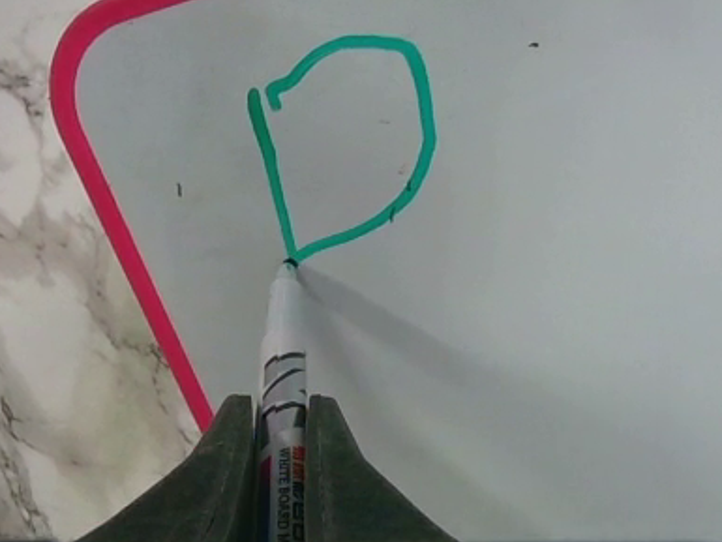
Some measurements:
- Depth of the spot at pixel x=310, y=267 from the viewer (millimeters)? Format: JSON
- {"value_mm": 208}
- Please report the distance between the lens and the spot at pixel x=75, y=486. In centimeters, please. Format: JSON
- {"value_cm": 35.2}
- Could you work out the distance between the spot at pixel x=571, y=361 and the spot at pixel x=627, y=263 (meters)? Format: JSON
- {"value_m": 0.034}
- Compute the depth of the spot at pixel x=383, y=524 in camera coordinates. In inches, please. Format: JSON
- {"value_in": 3.3}
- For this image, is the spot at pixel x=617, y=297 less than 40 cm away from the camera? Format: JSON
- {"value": true}
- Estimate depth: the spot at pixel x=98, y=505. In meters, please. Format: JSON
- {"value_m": 0.347}
